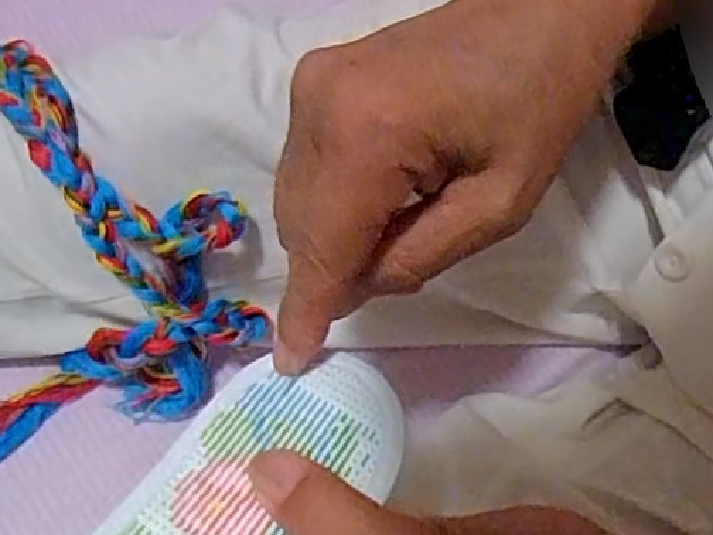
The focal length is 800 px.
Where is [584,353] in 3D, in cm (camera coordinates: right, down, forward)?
(11.4, 4.3, 38.8)

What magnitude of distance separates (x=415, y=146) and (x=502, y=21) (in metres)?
0.04

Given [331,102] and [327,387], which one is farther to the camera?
[327,387]

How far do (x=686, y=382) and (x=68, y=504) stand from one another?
0.27m

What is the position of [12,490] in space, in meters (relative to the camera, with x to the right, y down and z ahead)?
(-0.150, 0.098, 0.354)

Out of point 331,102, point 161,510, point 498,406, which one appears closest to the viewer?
point 331,102

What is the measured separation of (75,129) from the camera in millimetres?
318

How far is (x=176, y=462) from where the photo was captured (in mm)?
229

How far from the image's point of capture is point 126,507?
22.0 cm

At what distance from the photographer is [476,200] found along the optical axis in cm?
21.4

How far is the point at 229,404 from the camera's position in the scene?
0.786 ft

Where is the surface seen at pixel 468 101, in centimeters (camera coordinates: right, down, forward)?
(2.8, -4.1, 19.9)

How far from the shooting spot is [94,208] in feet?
1.04

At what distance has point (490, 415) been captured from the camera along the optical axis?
0.35 m

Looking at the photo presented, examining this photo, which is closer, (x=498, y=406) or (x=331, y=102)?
(x=331, y=102)

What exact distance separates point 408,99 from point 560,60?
4.5cm

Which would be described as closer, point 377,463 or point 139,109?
point 377,463

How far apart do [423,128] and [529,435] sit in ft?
0.61

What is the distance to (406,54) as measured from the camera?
0.20 metres

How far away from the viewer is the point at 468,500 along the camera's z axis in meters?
0.31

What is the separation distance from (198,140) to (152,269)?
5.6 centimetres

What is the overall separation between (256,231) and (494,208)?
14.9 centimetres

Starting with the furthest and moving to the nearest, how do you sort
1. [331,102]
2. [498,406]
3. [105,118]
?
1. [498,406]
2. [105,118]
3. [331,102]
